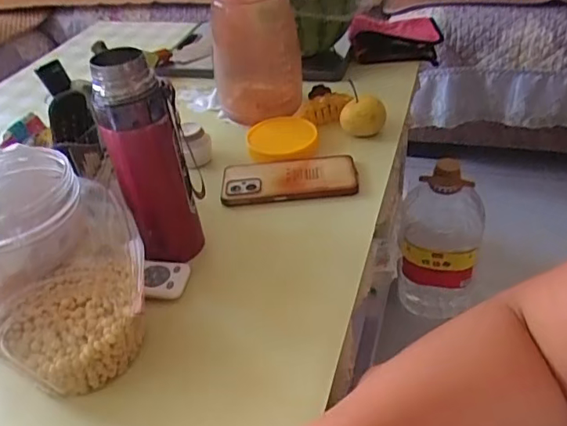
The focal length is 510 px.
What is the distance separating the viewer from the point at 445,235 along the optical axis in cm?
95.2

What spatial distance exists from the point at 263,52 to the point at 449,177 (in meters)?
0.377

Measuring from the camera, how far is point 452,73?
125.7cm

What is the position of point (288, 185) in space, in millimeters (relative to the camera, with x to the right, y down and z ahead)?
(6, -32, 607)

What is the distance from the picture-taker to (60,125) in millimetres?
546

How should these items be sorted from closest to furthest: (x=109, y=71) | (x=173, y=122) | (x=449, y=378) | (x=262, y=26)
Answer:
(x=449, y=378) → (x=109, y=71) → (x=173, y=122) → (x=262, y=26)

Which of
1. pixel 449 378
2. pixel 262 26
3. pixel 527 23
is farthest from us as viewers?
pixel 527 23

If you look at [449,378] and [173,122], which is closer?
[449,378]

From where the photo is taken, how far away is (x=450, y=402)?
0.299 m

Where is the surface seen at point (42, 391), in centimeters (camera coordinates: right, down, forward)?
(-19.9, 14.7, 42.5)

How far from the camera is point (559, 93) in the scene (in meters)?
1.235

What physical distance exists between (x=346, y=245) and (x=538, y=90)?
36.93 inches

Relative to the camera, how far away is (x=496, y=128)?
4.308 ft

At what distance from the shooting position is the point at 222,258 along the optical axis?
21.16 inches

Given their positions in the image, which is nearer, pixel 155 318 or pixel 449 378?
pixel 449 378

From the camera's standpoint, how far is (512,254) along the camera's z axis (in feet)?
4.254

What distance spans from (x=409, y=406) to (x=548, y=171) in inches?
46.69

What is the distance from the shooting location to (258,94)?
0.762 m

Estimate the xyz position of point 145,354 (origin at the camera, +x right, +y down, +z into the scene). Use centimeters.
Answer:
(-12.1, 12.4, 45.0)

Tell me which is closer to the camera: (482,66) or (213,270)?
(213,270)

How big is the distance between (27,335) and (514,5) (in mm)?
1243

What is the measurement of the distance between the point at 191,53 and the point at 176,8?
511 millimetres

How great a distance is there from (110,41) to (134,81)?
0.841 meters
